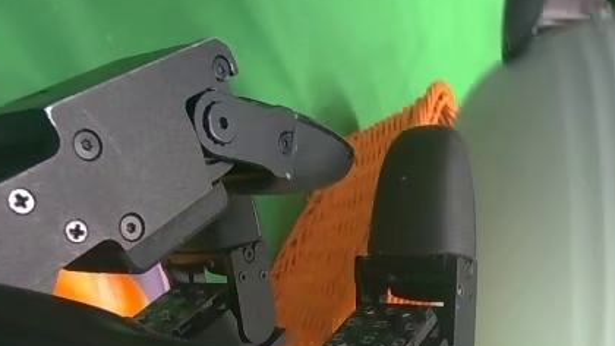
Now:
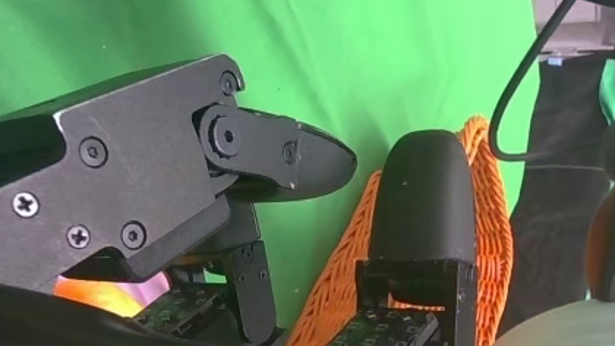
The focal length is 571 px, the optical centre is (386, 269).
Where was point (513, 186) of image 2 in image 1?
hidden
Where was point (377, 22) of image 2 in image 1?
out of view
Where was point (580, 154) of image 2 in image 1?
hidden
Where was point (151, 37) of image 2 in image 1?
out of view
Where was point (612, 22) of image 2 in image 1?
out of view
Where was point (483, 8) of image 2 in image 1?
out of view
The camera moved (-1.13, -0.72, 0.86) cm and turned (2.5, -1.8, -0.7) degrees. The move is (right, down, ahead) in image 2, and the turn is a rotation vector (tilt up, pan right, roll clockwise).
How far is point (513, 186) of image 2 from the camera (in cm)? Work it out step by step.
Same point in image 1: hidden, so can't triangulate
Depth by eye ≈ 75.6 cm
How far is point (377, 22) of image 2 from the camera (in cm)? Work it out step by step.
Same point in image 1: out of view, so can't triangulate
Depth by eye ≈ 43.0 cm
